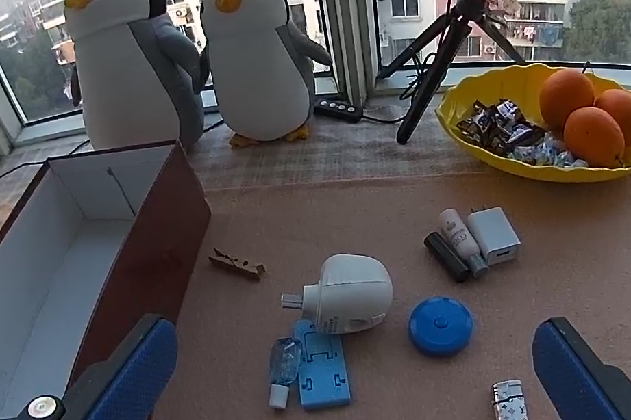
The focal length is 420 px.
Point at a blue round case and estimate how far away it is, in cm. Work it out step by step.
Position in the image: (441, 325)
Opposite edges: (408, 327), (473, 327)
Size in pixels = 473 − 408 = 65 px
True size ≈ 5.0 cm
Distance from the camera = focal length × true size ÷ size in pixels = 420 × 5.0 ÷ 65 = 32.3 cm
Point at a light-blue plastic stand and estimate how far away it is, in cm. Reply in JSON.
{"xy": [321, 368], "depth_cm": 30.3}
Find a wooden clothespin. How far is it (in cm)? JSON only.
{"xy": [237, 265], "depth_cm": 37.8}
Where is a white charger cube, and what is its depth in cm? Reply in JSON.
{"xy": [496, 236], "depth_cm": 35.6}
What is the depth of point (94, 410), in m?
0.065
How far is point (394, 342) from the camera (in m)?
0.320
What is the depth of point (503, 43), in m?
0.497
